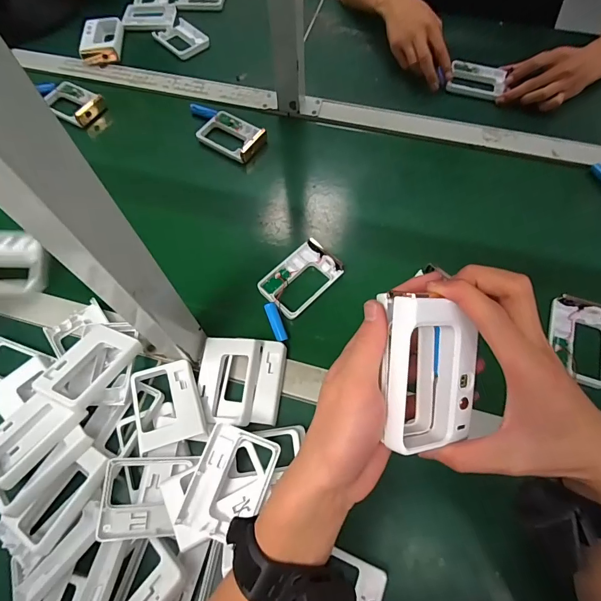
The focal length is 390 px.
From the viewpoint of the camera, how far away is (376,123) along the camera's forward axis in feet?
2.035

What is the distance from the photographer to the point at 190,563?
0.372m

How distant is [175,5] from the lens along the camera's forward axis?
0.783 metres

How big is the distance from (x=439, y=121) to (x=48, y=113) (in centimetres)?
58.5

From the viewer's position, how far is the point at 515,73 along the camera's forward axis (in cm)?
61.2

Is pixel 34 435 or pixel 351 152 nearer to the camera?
pixel 34 435

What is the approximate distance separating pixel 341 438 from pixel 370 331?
63mm

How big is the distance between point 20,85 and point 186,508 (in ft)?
1.103

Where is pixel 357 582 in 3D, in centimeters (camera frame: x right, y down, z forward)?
(5.2, 25.8, 35.5)

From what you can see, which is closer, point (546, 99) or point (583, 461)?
point (583, 461)

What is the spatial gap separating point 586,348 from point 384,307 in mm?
384

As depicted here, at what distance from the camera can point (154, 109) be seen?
661 mm

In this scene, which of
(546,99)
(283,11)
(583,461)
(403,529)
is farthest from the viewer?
(546,99)

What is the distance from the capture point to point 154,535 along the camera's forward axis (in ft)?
1.153

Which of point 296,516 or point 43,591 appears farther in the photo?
point 43,591

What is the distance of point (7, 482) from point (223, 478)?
206 millimetres

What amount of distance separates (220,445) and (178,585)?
0.382 feet

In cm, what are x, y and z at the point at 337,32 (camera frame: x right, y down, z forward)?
(7.2, -51.7, 74.7)

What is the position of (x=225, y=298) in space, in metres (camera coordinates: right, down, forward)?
(-0.098, -0.003, 0.511)

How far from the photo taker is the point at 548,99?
603 mm

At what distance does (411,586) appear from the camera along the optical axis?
16.40 inches

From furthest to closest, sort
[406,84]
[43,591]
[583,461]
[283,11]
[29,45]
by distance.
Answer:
[29,45]
[406,84]
[283,11]
[43,591]
[583,461]

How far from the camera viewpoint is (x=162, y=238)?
0.480 meters
